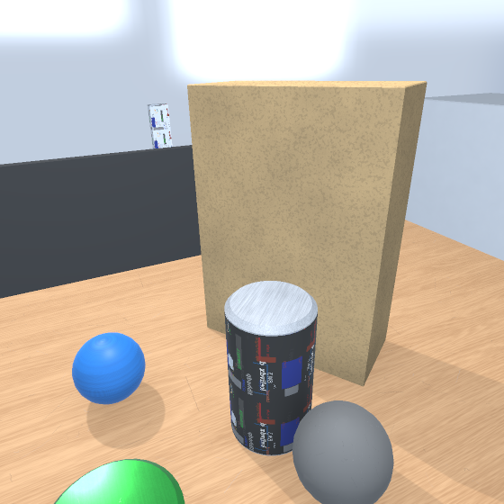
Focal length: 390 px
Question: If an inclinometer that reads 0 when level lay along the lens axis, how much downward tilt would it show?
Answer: 26 degrees.

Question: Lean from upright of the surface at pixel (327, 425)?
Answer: 67 degrees.

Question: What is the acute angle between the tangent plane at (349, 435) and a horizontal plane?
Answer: 22 degrees.

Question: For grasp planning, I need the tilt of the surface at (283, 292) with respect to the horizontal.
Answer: 0 degrees.

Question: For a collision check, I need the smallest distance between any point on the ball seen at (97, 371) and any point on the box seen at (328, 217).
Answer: 9.3 centimetres.

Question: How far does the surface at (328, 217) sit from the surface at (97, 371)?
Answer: 22.6 centimetres.

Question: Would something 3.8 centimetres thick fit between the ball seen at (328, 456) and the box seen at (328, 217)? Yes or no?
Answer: Yes.

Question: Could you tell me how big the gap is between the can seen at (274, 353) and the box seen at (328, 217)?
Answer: 4.6 centimetres.

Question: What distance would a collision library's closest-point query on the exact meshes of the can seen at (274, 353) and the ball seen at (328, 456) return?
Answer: 0.4 centimetres.

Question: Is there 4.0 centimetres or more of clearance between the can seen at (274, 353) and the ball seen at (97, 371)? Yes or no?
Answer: Yes.

